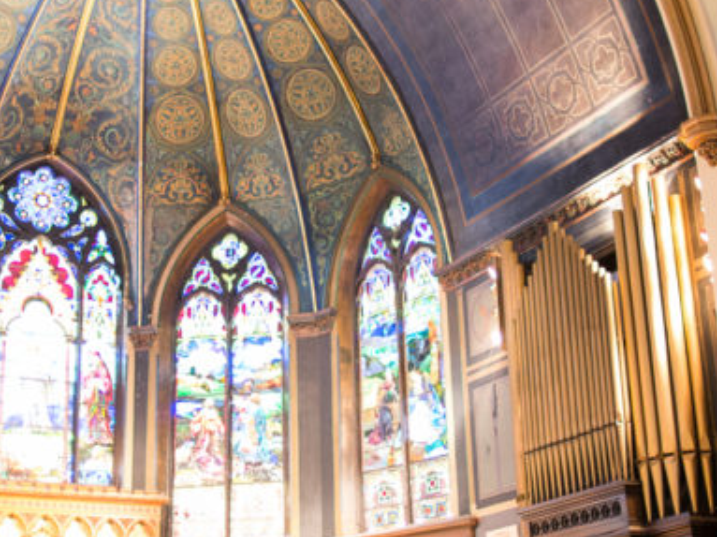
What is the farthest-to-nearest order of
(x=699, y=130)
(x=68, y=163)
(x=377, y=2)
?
(x=68, y=163), (x=377, y=2), (x=699, y=130)

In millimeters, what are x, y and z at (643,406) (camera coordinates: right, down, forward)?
(2290, 1119, 10674)

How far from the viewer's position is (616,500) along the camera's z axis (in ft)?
34.7

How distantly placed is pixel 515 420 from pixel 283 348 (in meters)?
4.45

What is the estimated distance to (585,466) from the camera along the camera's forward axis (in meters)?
11.2

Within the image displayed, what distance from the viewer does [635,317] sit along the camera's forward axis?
35.9ft

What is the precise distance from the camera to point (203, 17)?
1533cm

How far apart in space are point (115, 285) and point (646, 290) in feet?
25.9

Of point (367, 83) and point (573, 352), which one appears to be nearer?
point (573, 352)

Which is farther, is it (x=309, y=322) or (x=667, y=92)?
(x=309, y=322)

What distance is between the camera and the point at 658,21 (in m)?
10.9

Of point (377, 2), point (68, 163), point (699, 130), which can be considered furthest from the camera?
point (68, 163)

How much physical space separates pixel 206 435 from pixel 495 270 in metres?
4.61

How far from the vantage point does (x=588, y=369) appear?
37.6 ft

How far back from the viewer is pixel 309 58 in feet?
50.1

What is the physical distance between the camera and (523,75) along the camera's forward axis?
41.7 feet

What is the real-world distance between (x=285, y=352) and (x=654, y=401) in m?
6.49

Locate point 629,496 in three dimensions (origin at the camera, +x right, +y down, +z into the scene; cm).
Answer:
(215, 181, 1047)

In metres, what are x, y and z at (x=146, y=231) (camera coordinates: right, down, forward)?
(-2.68, -0.47, 16.51)

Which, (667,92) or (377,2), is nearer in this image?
(667,92)

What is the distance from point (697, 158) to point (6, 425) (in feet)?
29.0

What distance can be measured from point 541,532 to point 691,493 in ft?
6.35

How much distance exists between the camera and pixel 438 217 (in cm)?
1442
